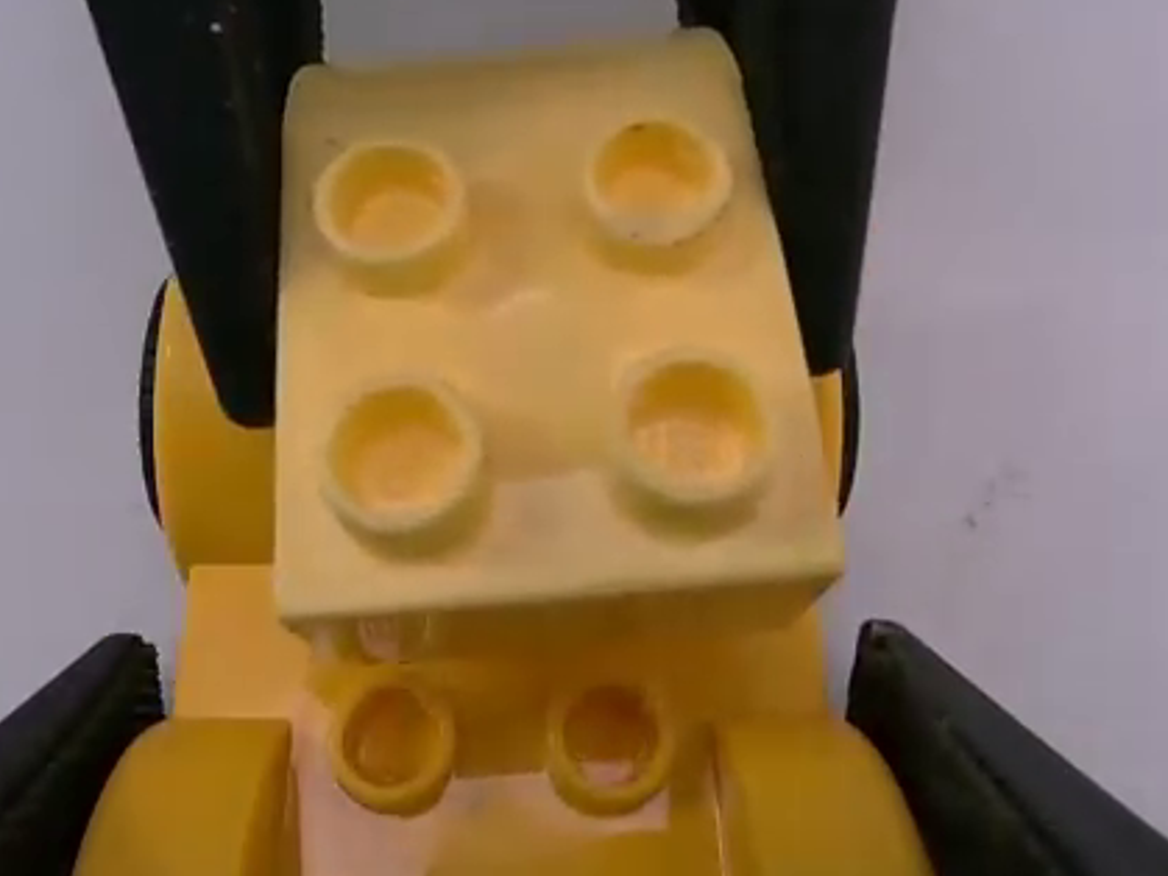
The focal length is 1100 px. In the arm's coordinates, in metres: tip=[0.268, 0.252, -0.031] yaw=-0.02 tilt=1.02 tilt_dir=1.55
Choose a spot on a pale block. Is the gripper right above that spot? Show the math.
Pale block: at (553, 347)
Going straight down, the gripper lands at: (499, 692)
Error right in the image ≈ 0.004 m
Error up in the image ≈ 0.013 m
Image right, in the arm's axes = (cos(yaw), sin(yaw)) = (cos(-0.02), sin(-0.02)) = (1.000, -0.020)
Image up, in the arm's axes = (-sin(yaw), cos(yaw)) = (0.020, 1.000)
Move = error right × image right + error up × image up = 0.004 × (1.000, -0.020) + 0.013 × (0.020, 1.000) = (0.004, 0.013) m
Goal = tip + move = (0.268, 0.252) + (0.004, 0.013) = (0.272, 0.265) m
Distance to move = √(0.004² + 0.013²) = 0.014 m
Lined up (within 0.02 m)? 0.014 < 0.02, so yes
